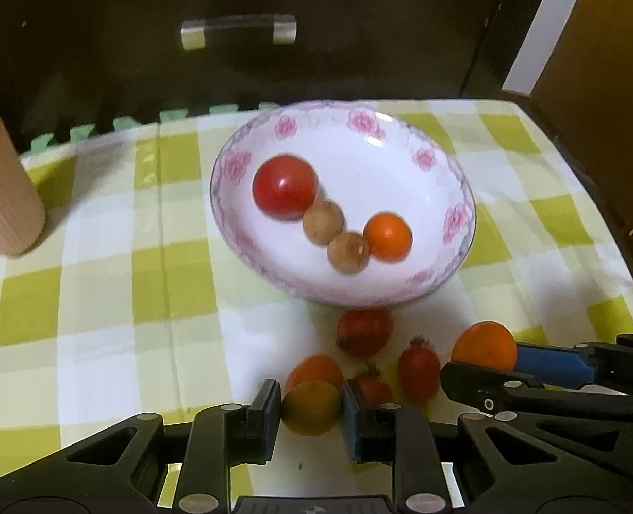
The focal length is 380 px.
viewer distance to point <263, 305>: 23.6 cm
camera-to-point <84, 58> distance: 25.2 cm
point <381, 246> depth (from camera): 23.8 cm
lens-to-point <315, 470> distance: 18.6 cm
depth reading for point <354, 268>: 23.5 cm
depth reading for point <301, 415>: 13.3 cm
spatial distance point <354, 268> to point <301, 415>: 11.8 cm
